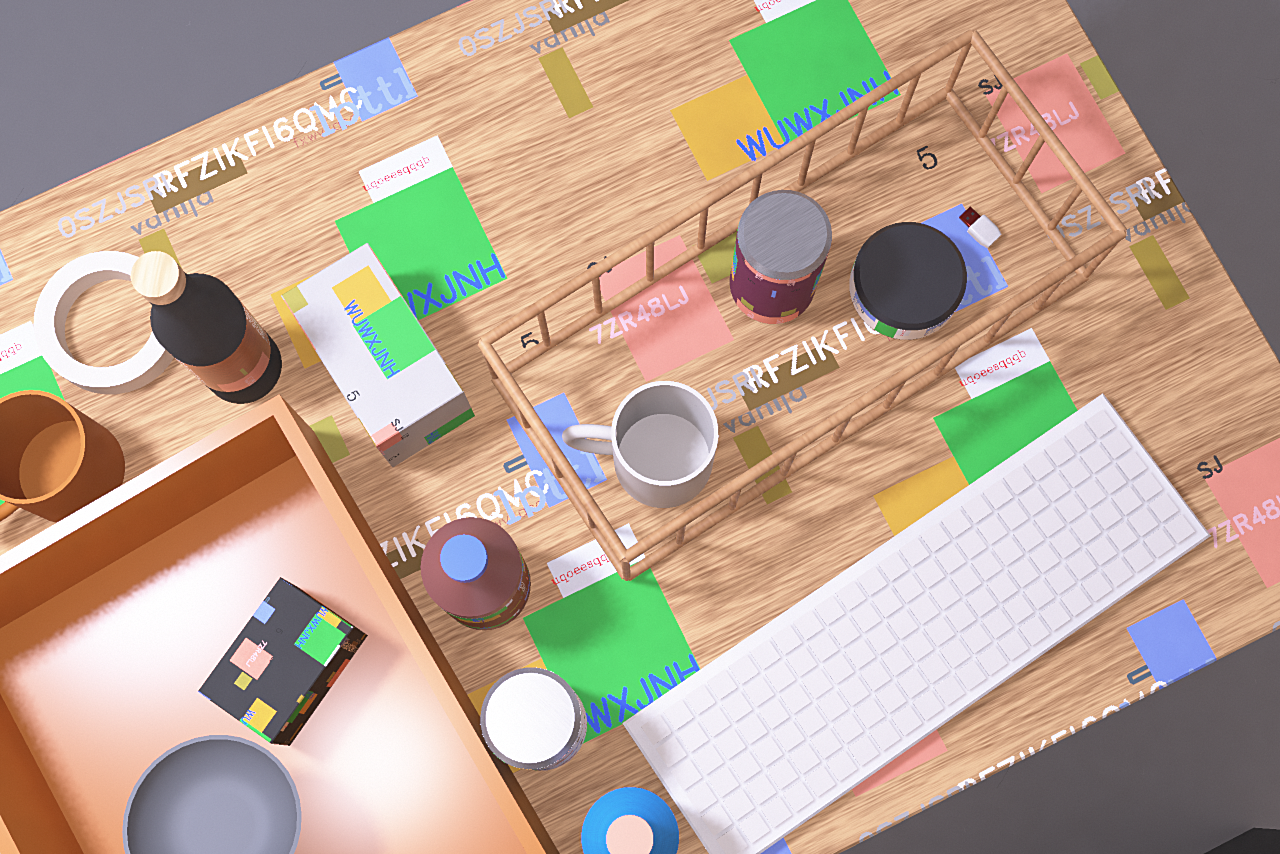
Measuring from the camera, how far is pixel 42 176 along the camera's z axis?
6.540 ft

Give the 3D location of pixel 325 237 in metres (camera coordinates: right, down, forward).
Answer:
(-0.243, -0.147, 1.282)

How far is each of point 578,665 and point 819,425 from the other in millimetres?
254

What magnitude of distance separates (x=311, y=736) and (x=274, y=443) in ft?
0.701

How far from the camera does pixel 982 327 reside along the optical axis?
115.0 centimetres

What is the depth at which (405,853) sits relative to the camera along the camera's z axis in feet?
3.875

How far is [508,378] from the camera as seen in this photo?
114.3 centimetres

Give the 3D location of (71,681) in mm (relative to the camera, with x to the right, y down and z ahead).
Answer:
(-414, 185, 1207)

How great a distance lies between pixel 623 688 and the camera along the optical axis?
1208mm

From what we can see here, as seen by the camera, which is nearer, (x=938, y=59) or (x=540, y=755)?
(x=540, y=755)

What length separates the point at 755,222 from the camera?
1.155 m

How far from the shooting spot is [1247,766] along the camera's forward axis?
1.842 metres

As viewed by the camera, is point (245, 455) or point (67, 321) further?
point (67, 321)

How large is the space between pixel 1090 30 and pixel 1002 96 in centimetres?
90.2

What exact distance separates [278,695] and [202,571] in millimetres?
135

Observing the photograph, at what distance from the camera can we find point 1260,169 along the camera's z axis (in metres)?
1.990
